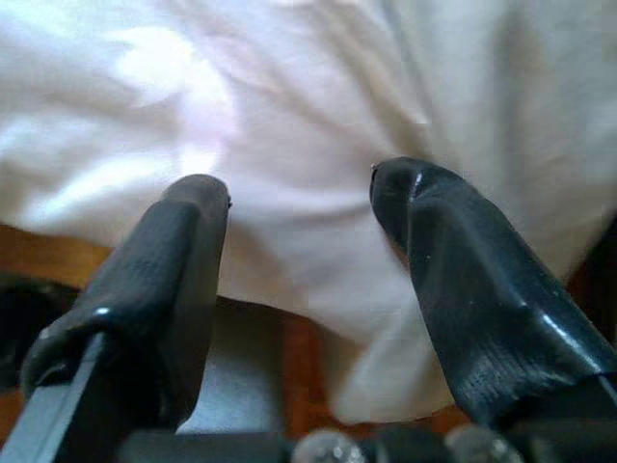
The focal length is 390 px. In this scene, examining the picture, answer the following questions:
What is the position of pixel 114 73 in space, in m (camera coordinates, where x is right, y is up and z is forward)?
(-0.052, 0.041, 0.104)

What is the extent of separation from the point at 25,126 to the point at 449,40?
0.116 m

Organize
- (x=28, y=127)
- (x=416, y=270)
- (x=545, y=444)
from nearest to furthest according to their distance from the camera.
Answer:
(x=545, y=444)
(x=416, y=270)
(x=28, y=127)

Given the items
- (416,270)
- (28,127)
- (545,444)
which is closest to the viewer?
(545,444)

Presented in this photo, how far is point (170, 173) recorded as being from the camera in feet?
0.362

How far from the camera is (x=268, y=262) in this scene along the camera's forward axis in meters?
0.113

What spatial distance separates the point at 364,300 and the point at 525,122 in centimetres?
6.1

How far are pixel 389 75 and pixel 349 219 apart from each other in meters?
0.038

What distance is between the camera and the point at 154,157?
11.1 centimetres

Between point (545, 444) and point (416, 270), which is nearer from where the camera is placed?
point (545, 444)

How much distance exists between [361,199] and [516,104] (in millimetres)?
42

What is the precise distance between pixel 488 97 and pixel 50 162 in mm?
122

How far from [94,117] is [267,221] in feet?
0.191

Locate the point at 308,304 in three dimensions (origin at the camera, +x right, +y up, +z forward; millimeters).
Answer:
(1, -24, 117)

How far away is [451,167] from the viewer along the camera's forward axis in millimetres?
94

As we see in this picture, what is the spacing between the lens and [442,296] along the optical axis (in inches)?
2.81

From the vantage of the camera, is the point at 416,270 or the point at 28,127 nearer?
the point at 416,270

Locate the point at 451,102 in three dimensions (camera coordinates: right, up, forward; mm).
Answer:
(33, 28, 89)

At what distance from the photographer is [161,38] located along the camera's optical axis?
10.2 centimetres

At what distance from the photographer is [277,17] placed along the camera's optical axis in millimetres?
91

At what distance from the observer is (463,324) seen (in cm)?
6.5

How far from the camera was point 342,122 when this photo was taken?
0.100 meters

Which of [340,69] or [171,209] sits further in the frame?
[340,69]
